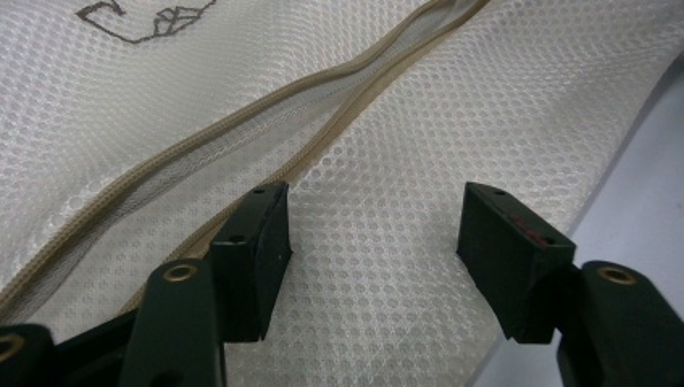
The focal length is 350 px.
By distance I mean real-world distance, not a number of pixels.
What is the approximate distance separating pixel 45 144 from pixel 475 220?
0.143 m

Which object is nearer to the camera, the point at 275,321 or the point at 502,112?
the point at 275,321

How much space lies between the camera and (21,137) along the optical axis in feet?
0.395

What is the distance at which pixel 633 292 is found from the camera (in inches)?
2.39

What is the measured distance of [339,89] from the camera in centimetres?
12.9

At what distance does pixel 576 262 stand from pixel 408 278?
5.1 cm

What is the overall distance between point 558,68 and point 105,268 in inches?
6.69

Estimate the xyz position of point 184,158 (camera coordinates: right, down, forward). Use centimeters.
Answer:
(-4.7, -1.1, 10.5)

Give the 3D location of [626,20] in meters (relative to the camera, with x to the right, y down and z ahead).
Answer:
(0.115, -0.071, 0.141)

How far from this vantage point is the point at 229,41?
146 millimetres

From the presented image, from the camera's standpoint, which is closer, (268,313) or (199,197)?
(268,313)

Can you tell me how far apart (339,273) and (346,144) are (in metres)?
0.045

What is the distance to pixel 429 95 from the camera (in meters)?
0.128

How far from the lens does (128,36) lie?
148 millimetres

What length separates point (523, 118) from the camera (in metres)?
0.127

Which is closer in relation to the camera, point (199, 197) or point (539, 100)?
point (199, 197)

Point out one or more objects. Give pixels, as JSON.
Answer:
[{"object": "mesh", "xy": [367, 218]}]

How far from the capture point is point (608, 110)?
12.8cm
